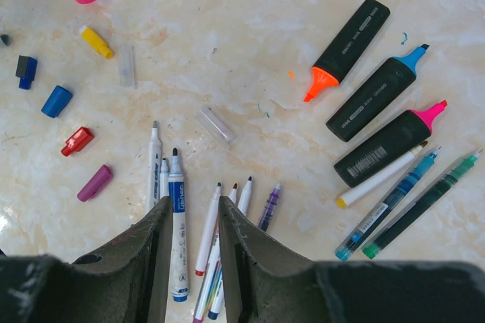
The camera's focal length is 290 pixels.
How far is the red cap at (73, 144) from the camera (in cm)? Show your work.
True size ≈ 3.6 cm
Endpoints: (63, 154), (89, 130)
Size in the image = √((89 - 63)² + (154 - 130)²) = 35 px
Distance from the camera = focal length · true size / size in the image = 290 · 3.6 / 35 = 29.8 cm
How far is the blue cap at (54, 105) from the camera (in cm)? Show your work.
True size ≈ 3.2 cm
Endpoints: (48, 116), (65, 89)
Size in the image = √((65 - 48)² + (116 - 89)²) = 32 px
Distance from the camera = focal length · true size / size in the image = 290 · 3.2 / 32 = 29.0 cm
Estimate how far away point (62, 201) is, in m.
0.297
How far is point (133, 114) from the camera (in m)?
0.287
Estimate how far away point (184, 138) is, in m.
0.277
